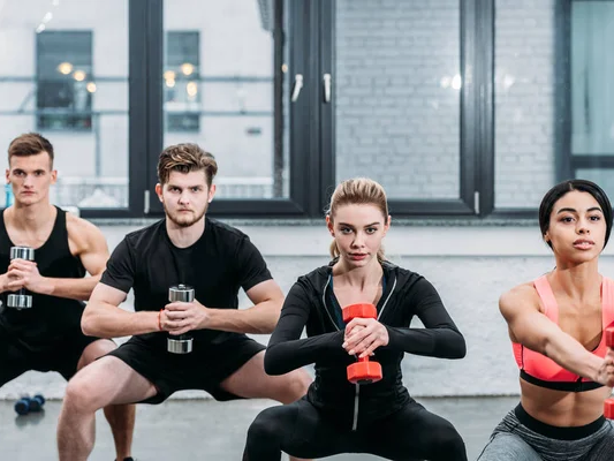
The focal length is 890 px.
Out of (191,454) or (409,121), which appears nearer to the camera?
(191,454)

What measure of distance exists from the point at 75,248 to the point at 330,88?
1.94 metres

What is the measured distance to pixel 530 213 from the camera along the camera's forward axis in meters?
4.92

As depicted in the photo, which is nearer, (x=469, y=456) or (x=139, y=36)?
(x=469, y=456)

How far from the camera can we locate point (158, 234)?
315 centimetres

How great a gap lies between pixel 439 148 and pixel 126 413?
2.56 metres

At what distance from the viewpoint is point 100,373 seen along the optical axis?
2926 mm

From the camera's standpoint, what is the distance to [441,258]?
4.82m

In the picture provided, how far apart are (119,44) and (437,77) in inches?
71.1

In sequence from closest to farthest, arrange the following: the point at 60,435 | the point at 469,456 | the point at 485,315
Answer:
1. the point at 60,435
2. the point at 469,456
3. the point at 485,315

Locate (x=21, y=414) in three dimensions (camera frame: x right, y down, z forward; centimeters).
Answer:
(-140, 90, 437)

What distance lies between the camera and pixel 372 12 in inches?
203

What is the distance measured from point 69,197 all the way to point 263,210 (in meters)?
1.18

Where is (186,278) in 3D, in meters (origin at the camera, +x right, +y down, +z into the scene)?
(-0.42, 0.17, 3.08)

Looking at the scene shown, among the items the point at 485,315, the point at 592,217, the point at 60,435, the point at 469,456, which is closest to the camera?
the point at 592,217

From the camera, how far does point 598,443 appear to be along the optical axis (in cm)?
228

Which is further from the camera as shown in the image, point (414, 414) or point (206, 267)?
point (206, 267)

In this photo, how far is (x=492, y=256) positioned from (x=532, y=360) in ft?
8.32

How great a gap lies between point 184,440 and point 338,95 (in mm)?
2162

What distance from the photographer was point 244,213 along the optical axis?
4.87 metres

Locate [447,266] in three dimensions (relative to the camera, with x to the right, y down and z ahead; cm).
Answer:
(77, 20, 482)

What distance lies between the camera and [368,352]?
2199mm

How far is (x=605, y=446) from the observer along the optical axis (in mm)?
2257
